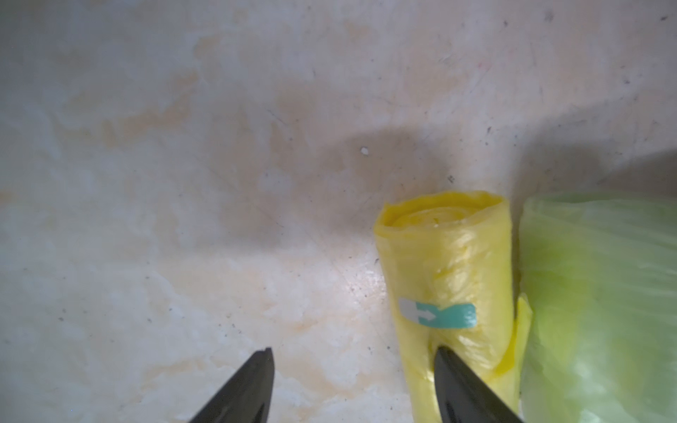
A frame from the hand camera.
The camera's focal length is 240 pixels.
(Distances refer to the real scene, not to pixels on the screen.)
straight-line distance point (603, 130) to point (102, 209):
25.3cm
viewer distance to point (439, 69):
10.4cm
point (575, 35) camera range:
9.8cm
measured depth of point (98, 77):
10.8cm
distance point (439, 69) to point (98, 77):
15.4cm
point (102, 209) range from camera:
12.8cm
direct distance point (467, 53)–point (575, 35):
4.3cm
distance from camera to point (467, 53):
10.1cm
